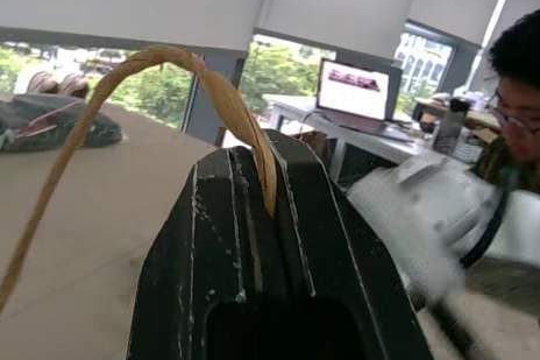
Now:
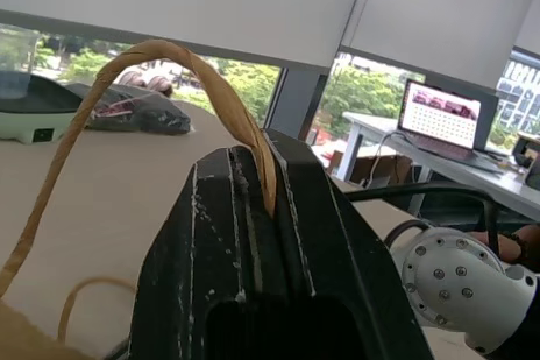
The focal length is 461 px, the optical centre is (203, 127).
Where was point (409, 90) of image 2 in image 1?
[323, 68]
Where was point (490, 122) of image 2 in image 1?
[396, 93]
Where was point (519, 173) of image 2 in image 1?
[425, 139]
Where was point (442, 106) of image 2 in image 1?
[355, 82]
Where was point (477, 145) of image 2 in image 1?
[387, 115]
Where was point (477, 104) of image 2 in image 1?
[385, 77]
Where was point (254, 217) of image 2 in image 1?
on the gripper
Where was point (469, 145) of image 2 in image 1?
[380, 116]
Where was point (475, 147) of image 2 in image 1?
[386, 118]
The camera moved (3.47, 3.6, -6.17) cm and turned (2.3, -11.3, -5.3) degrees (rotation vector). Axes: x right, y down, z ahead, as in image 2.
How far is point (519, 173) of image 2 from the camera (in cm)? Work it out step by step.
Match in image 1: (425, 139)
Lens distortion: too large to triangulate
Depth ≈ 142.9 cm
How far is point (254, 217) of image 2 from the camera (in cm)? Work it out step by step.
Match in image 1: it moves with the camera, so can't triangulate
Depth ≈ 6.7 cm
